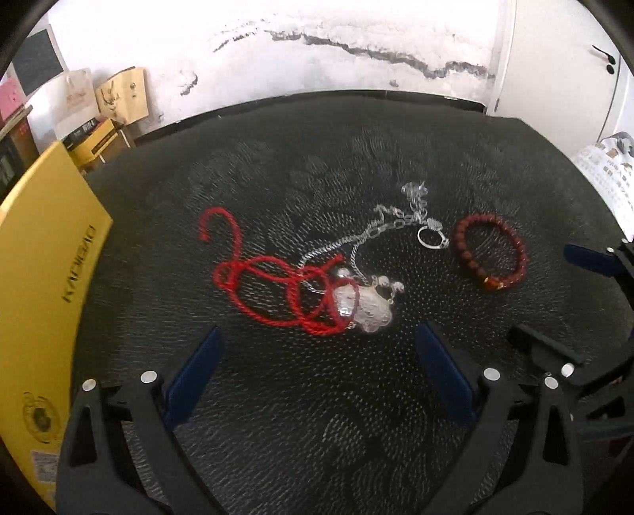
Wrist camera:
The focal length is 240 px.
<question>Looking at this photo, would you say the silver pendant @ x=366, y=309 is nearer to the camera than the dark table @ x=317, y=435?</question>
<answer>Nope.</answer>
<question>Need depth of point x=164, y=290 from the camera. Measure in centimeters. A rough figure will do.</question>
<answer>14 cm.</answer>
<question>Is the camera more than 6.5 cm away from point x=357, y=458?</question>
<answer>Yep.</answer>
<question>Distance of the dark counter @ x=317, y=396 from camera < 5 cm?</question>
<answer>Nope.</answer>
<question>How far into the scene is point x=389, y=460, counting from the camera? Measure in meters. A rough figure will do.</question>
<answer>0.08 m.</answer>
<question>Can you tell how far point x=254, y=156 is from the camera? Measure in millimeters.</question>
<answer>215 mm.</answer>
